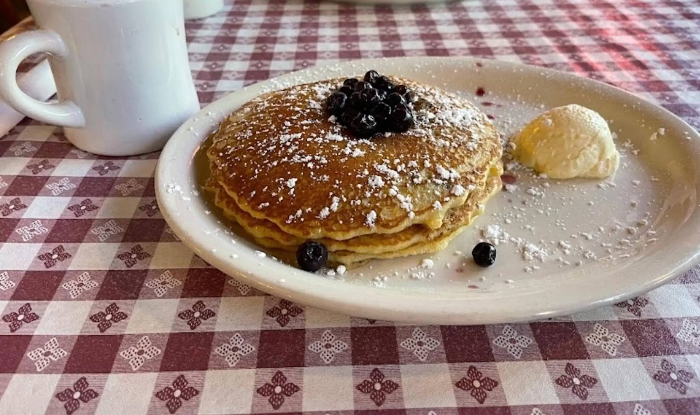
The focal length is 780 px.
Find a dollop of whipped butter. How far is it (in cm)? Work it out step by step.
Location: (567, 143)
Opposite edges: (511, 139), (616, 149)
Size in pixels = √((616 - 511)² + (149 - 139)²) = 105 px
True size ≈ 5.8 cm
Depth = focal length × true size / size in pixels = 780 × 5.8 / 105 = 43.1 cm
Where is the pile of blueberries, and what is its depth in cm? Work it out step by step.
Location: (371, 105)
Opposite edges: (326, 101), (412, 110)
Size in pixels = √((412 - 326)² + (110 - 101)²) = 86 px
True size ≈ 4.4 cm
Depth = focal length × true size / size in pixels = 780 × 4.4 / 86 = 39.9 cm
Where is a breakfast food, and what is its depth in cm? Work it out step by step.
Location: (355, 168)
Opposite edges: (211, 174), (500, 164)
Size in pixels = √((500 - 211)² + (174 - 164)²) = 289 px
True size ≈ 14.2 cm
Depth = focal length × true size / size in pixels = 780 × 14.2 / 289 = 38.3 cm
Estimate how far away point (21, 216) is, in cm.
40.3
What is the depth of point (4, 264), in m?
0.370
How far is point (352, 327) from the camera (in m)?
0.342
